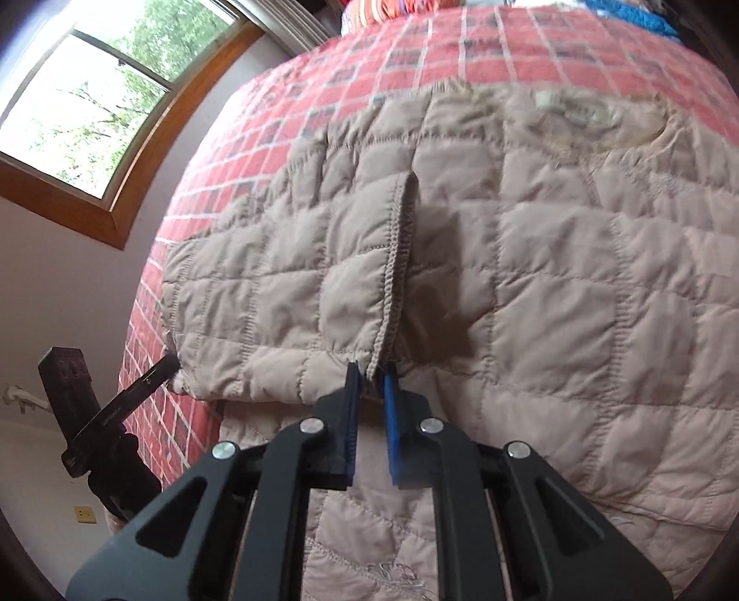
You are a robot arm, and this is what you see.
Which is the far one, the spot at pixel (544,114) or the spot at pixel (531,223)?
spot at pixel (544,114)
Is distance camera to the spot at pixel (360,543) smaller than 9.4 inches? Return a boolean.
True
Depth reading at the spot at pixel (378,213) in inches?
5.4
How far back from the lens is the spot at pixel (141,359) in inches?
16.5
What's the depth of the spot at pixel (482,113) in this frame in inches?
6.0
